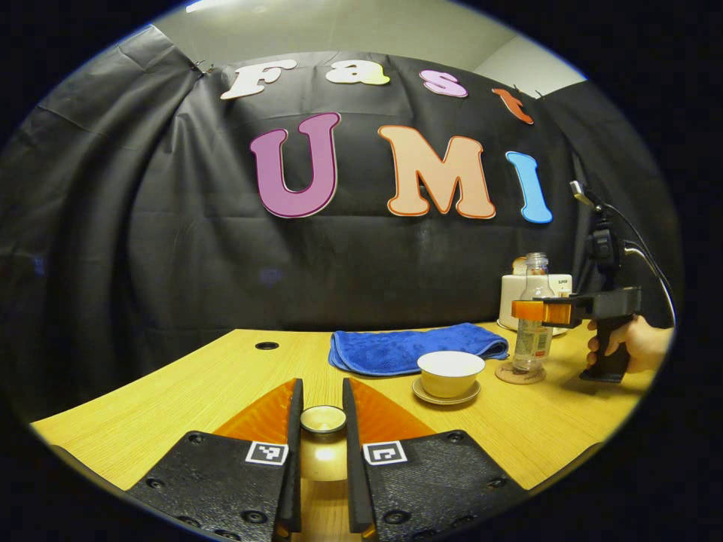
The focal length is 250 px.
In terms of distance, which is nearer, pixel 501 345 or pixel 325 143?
pixel 501 345

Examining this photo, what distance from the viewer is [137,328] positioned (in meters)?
0.414

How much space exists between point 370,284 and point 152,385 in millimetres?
543

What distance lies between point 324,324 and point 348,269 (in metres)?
0.181

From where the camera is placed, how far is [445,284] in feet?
2.094

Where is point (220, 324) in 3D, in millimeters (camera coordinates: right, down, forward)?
(-394, 174, 579)

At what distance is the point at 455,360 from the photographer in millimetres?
285

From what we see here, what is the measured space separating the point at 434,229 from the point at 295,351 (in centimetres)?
48.7

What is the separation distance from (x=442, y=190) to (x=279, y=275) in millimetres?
517

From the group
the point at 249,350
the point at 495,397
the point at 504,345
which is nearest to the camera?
the point at 495,397

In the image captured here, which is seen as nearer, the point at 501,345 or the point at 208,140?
the point at 501,345

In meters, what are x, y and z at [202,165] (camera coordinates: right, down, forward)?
(-0.466, -0.377, 0.547)

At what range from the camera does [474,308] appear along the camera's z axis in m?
0.651

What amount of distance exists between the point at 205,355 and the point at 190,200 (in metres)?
0.493

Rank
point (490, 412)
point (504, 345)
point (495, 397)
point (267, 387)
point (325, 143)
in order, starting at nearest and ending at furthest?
point (490, 412) → point (495, 397) → point (267, 387) → point (504, 345) → point (325, 143)

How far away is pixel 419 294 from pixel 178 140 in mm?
909

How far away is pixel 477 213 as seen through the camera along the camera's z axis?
2.062 feet

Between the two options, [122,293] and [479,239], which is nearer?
[122,293]

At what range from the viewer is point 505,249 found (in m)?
0.642

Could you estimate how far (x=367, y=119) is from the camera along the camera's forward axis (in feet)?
1.967

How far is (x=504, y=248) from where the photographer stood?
64.2 centimetres

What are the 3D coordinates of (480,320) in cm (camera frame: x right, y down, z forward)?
(36.9, 16.4, 65.7)

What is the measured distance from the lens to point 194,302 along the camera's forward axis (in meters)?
0.540
